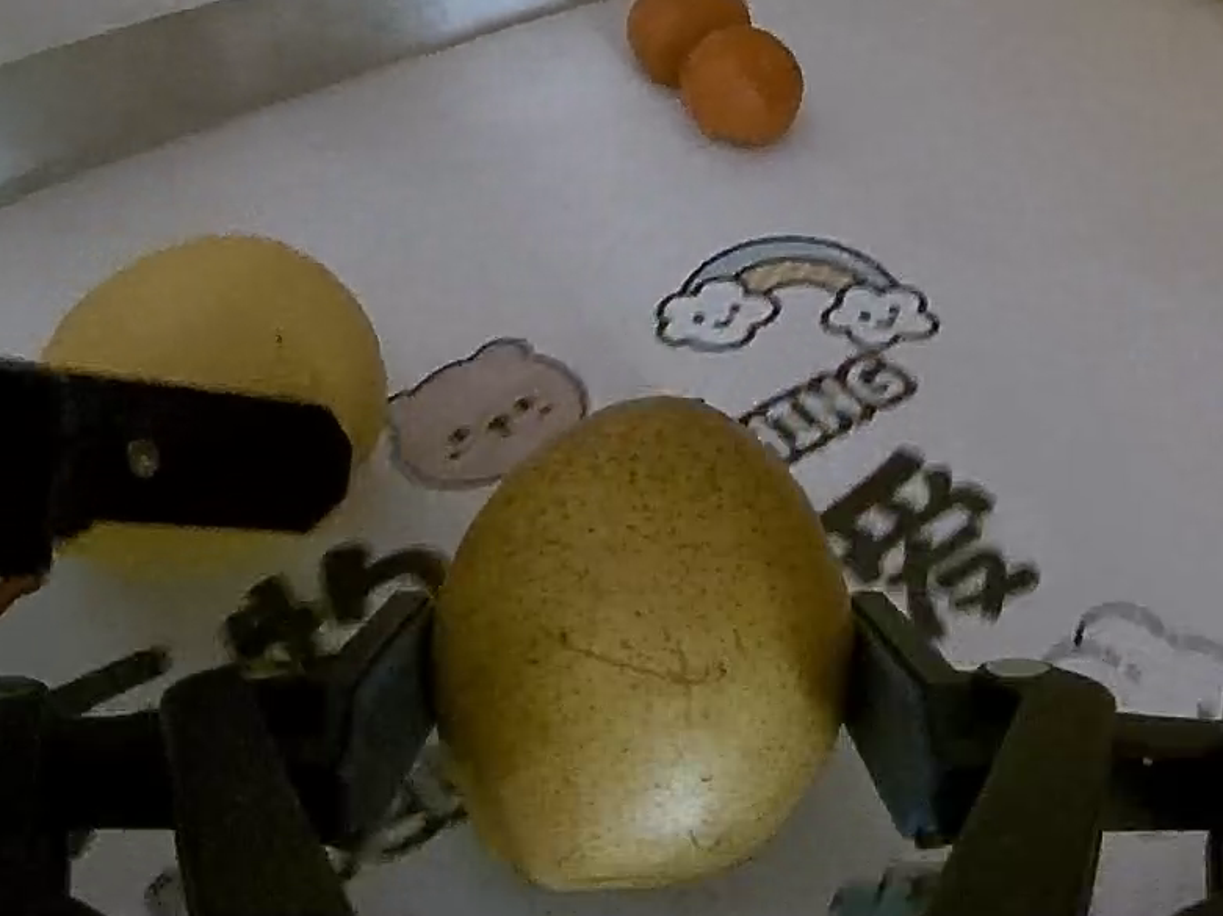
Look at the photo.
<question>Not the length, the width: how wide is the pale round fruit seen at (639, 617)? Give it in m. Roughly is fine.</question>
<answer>roughly 0.05 m</answer>
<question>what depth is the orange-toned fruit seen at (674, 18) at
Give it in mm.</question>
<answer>roughly 298 mm</answer>
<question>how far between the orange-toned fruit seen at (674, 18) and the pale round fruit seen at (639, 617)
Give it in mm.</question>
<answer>roughly 214 mm</answer>
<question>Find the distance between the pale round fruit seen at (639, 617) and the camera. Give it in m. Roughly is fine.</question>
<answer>roughly 0.12 m</answer>
